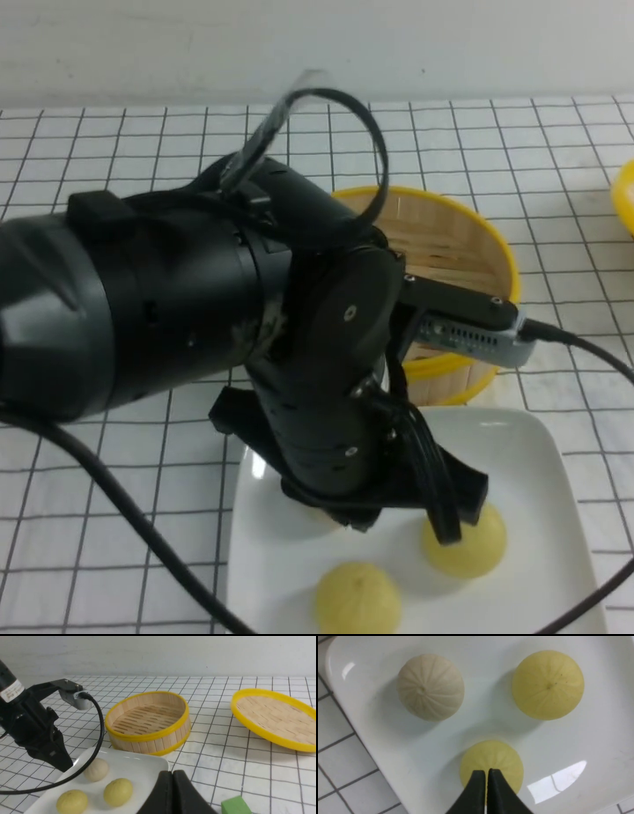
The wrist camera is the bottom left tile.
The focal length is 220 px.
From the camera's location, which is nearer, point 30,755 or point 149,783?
point 30,755

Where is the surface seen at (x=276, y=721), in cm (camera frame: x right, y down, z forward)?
(25.3, -1.8, 50.2)

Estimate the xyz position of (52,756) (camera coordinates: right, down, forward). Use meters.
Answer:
(-0.171, 0.043, 0.348)

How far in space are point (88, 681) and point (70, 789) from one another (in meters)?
0.674

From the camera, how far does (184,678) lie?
0.891 m

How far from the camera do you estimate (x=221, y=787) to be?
0.434 m

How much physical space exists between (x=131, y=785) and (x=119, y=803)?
41mm

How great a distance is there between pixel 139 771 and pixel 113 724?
15.0cm

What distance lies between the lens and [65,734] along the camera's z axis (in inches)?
27.54

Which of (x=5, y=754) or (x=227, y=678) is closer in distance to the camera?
(x=5, y=754)

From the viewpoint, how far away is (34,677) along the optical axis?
1.192m

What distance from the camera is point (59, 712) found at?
0.840m

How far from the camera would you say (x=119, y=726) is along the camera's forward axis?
57.4 centimetres

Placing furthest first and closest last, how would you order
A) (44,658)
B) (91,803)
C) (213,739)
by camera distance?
(44,658) > (213,739) > (91,803)

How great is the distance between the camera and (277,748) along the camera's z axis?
49.6 cm

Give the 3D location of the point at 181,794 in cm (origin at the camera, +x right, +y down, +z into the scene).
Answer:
(0.8, 2.6, 8.9)

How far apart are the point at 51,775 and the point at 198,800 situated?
0.557 m

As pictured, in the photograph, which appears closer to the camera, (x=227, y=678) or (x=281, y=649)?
(x=281, y=649)

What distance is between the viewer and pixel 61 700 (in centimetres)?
92.8

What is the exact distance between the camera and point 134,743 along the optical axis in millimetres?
509

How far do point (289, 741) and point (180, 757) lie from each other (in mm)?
225

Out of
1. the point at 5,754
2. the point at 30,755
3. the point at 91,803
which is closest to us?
the point at 30,755

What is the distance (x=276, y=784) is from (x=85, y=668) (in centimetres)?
94.0
